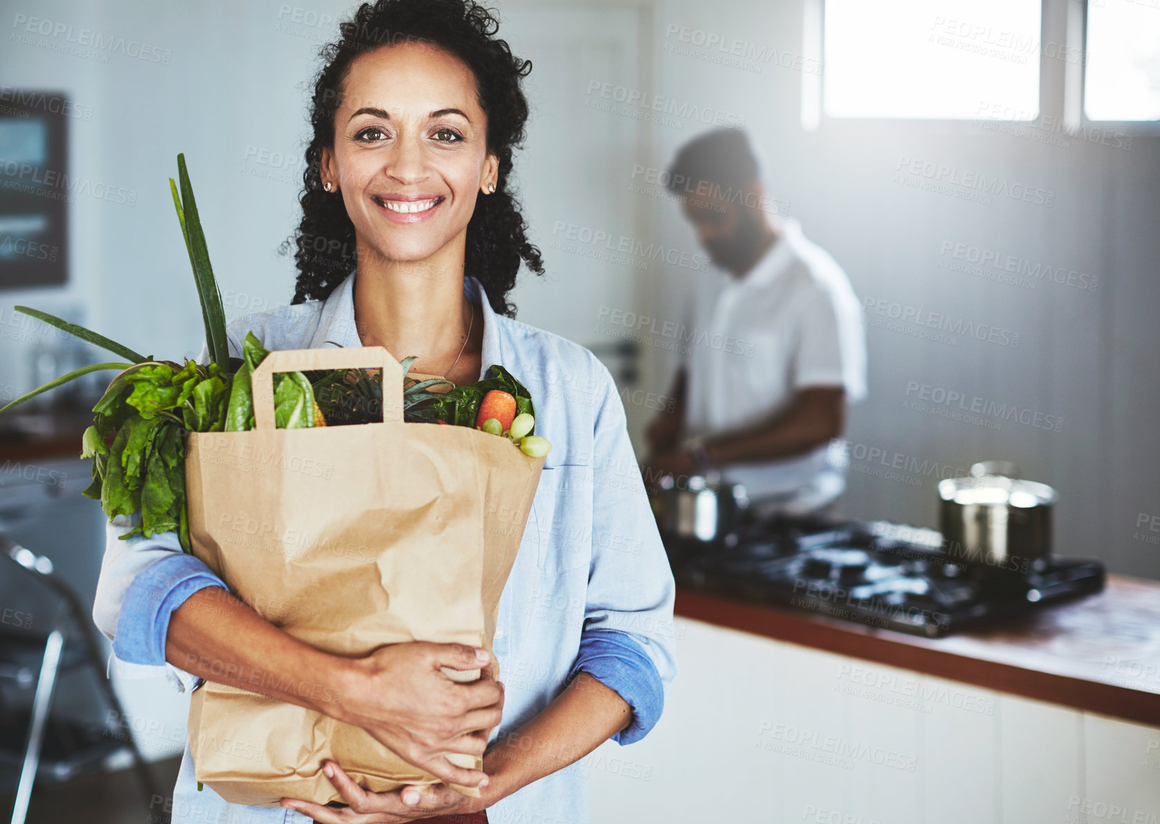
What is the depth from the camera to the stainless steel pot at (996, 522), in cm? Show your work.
Opposite edges: (939, 515), (1052, 515)
Actual span parallel to the image plane ≈ 22.5 cm
Span in the image = 1052 - 939 = 113 px
Focal length ≈ 1060 px
Depth = focal length · actual span / span in the image = 1060 · 22.5 / 113 = 211.1 cm
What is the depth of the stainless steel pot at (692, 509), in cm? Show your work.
Opposite edges: (649, 490), (745, 509)
Actual span parallel to the image plane ≈ 21.5 cm
Span in the image = √((745 - 649)² + (509 - 490)²) = 98 px
Depth = focal length · actual span / span in the image = 1060 · 21.5 / 98 = 232.6 cm
